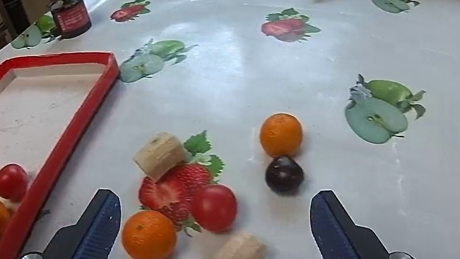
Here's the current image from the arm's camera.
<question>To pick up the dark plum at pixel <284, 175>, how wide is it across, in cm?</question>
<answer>2.7 cm</answer>
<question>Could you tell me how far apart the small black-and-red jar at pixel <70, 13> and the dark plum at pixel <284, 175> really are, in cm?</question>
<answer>41.5 cm</answer>
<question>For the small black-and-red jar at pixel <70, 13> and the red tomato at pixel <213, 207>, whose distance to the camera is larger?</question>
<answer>the small black-and-red jar</answer>
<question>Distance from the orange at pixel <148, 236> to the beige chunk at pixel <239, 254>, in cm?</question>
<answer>5.7 cm</answer>
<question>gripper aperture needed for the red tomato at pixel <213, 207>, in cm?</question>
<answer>3.1 cm</answer>
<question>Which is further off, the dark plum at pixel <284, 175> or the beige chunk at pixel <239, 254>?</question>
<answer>the dark plum</answer>
